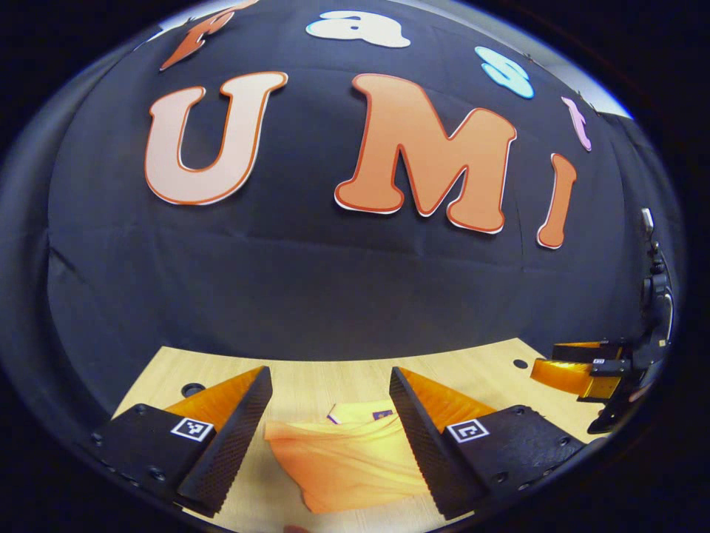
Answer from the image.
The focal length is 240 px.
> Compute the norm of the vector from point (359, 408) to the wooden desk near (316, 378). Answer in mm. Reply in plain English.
Taking depth into account, point (359, 408) and the wooden desk near (316, 378) are 133 mm apart.
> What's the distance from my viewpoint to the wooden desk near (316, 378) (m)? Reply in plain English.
The wooden desk near (316, 378) has a depth from the camera of 0.479 m.
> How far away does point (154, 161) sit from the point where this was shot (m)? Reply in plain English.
The estimated depth of point (154, 161) from the camera is 0.256 m.
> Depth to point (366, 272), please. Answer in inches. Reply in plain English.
Point (366, 272) lies at roughly 18.2 in from the camera.
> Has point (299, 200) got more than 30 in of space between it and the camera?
no
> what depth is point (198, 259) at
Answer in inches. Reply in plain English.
From where the picture was taken, point (198, 259) is about 14.4 in away.
